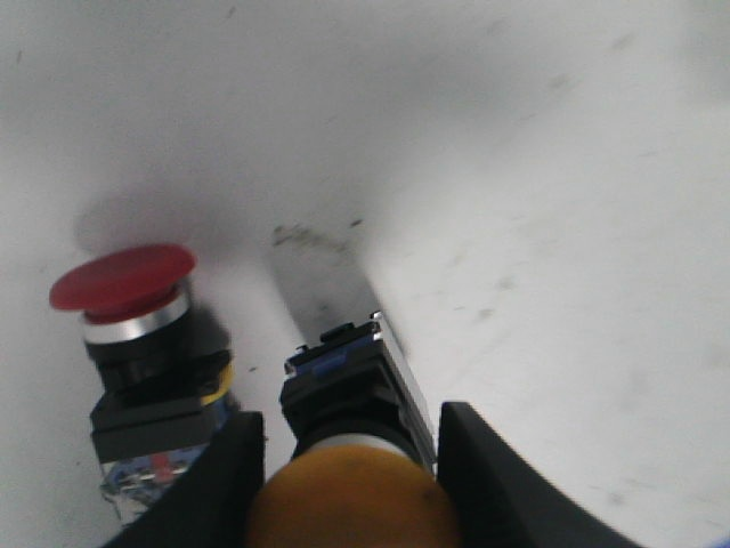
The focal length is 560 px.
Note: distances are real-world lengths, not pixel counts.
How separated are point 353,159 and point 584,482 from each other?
14.3cm

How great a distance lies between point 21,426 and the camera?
0.191 meters

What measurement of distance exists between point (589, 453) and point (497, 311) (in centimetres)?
6.5

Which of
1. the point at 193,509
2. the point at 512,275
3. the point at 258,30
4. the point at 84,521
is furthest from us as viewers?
the point at 84,521

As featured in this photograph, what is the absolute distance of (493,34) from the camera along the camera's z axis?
16.2 cm

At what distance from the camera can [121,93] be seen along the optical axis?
161mm

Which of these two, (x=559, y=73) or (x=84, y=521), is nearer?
(x=559, y=73)

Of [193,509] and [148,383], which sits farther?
[148,383]

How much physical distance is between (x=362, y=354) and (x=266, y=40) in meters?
0.090

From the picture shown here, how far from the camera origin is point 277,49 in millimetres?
157

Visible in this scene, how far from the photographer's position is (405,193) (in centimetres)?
17.2

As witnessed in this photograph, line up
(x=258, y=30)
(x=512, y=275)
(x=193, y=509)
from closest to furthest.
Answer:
(x=193, y=509), (x=258, y=30), (x=512, y=275)

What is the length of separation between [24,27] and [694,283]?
0.703 ft

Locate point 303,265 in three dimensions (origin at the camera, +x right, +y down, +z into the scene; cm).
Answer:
(-2.0, 0.5, 17.8)

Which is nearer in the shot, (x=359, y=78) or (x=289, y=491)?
(x=289, y=491)

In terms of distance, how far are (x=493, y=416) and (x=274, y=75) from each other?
5.26 inches

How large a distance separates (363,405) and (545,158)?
0.321 feet

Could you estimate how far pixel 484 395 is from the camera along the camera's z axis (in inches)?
7.64

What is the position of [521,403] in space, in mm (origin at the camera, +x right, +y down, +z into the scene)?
(54, 54, 195)

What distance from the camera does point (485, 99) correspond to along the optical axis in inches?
6.54

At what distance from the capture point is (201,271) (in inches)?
7.03

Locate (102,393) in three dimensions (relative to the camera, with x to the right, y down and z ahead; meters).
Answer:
(-0.088, 0.048, 0.189)

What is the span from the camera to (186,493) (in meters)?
0.072
